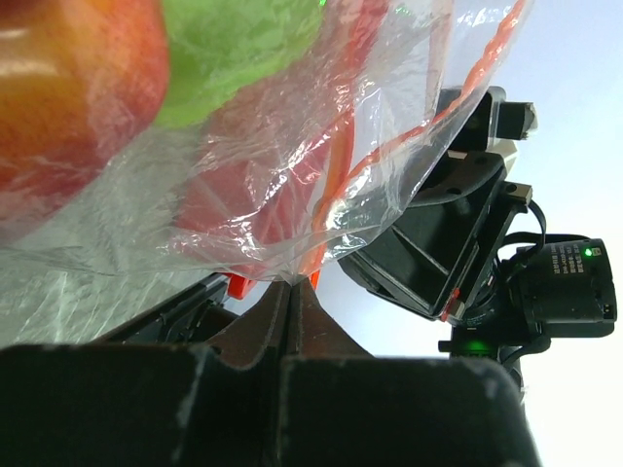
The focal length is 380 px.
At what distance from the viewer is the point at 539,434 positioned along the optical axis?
75.2 centimetres

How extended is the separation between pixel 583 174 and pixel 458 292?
671mm

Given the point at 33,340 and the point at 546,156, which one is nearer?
the point at 33,340

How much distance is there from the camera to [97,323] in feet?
0.87

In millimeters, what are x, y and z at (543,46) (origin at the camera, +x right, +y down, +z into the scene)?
(422, -343, 681)

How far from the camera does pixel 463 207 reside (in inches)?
8.15

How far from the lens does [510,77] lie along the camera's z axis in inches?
27.31

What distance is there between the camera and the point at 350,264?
20.1 centimetres

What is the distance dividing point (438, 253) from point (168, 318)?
11.48 inches

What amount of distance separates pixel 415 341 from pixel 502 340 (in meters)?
0.51

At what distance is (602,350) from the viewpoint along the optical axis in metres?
0.72

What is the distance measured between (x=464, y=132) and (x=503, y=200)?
0.198 feet

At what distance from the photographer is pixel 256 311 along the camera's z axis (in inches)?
3.96

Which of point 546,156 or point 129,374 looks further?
point 546,156

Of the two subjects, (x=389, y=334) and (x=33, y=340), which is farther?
(x=389, y=334)

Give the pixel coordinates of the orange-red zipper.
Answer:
(476,73)

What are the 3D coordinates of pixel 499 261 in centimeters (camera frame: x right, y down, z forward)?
(13.2, 1.8, 26.3)

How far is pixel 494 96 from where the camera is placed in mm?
237

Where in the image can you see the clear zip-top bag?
(196, 253)
